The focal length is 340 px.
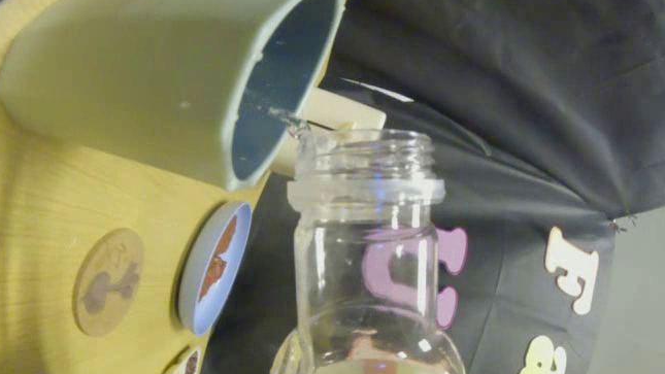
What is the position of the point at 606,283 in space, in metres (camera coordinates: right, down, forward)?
(1.215, 0.406, 1.079)

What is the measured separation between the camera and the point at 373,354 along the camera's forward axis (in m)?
0.08

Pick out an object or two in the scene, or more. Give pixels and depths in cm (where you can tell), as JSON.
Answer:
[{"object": "blue-rimmed round disc", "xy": [215, 265]}, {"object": "grey-green cup", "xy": [173, 74]}, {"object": "clear bottle", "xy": [369, 342]}, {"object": "round brown coaster", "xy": [108, 281], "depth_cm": 23.7}]

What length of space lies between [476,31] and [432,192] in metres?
0.82

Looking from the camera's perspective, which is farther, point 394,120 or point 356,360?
point 394,120

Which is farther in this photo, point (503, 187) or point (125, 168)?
point (503, 187)

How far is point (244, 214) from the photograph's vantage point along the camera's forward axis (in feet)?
1.65

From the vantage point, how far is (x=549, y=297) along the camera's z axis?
0.97m

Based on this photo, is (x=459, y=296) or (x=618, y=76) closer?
(x=618, y=76)

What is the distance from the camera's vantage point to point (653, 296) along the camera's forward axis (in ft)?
3.28

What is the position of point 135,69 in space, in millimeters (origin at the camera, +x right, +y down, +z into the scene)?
(-57, -44, 81)

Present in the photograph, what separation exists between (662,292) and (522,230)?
994 millimetres

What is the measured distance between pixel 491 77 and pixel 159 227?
0.87m

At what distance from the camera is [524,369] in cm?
84.2

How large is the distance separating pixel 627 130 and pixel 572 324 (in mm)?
873

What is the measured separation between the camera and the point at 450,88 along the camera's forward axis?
3.004 feet

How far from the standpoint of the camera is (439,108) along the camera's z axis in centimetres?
101.7

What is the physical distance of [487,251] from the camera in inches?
37.96
